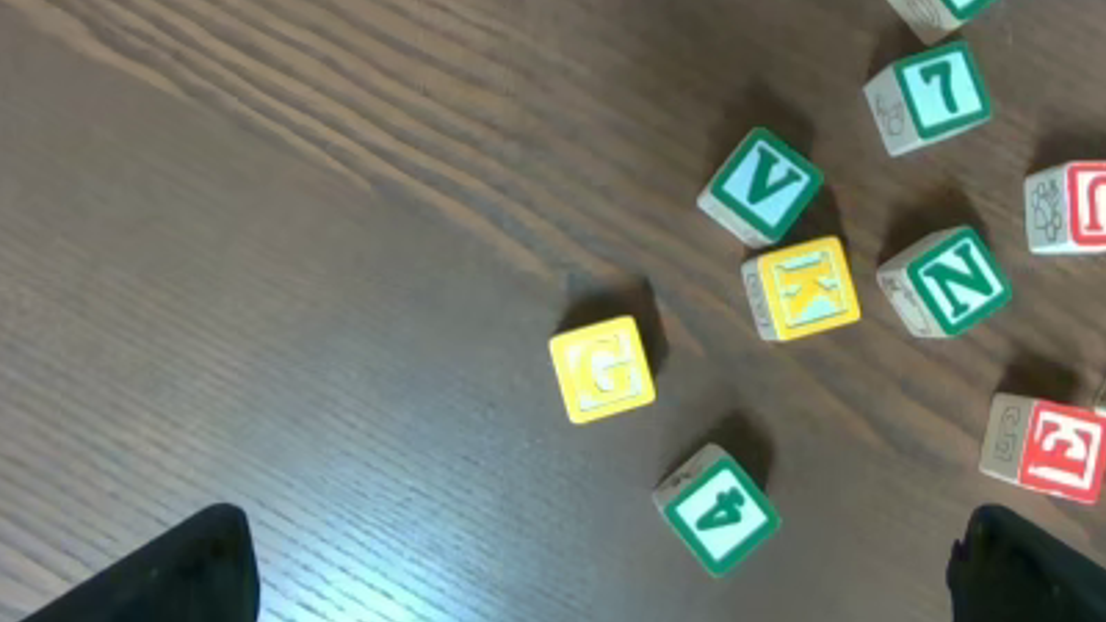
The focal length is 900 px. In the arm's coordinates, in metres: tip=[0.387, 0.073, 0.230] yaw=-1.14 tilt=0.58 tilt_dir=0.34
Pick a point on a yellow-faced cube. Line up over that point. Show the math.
Yellow-faced cube: at (601, 355)
Going straight down, the gripper lands at: (554, 409)
Offset right in the image ~ 0.015 m
Offset up in the image ~ 0.021 m
Image right, in the arm's axes = (cos(yaw), sin(yaw)) = (cos(-1.14), sin(-1.14)) = (0.418, -0.909)
Image up, in the arm's axes = (-sin(yaw), cos(yaw)) = (0.909, 0.418)
Move = offset right * image right + offset up * image up = 0.015 * (0.418, -0.909) + 0.021 * (0.909, 0.418) = (0.025, -0.005) m
Goal = tip + move = (0.387, 0.073) + (0.025, -0.005) = (0.412, 0.068) m
Distance to move = sqrt(0.025**2 + (-0.005)**2) = 0.025 m
Lined up to begin with (within 0.02 m)? 0.025 >= 0.02, so no
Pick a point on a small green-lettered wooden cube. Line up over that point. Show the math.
Small green-lettered wooden cube: at (927, 92)
Going straight down, the gripper lands at: (554, 409)
Offset right in the image ~ 0.129 m
Offset up in the image ~ 0.113 m
Image right, in the arm's axes = (cos(yaw), sin(yaw)) = (cos(-1.14), sin(-1.14)) = (0.418, -0.909)
Image up, in the arm's axes = (-sin(yaw), cos(yaw)) = (0.909, 0.418)
Move = offset right * image right + offset up * image up = 0.129 * (0.418, -0.909) + 0.113 * (0.909, 0.418) = (0.157, -0.070) m
Goal = tip + move = (0.387, 0.073) + (0.157, -0.070) = (0.544, 0.003) m
Distance to move = sqrt(0.157**2 + (-0.070)**2) = 0.172 m
Lined up to begin with (within 0.02 m)? 0.172 >= 0.02, so no
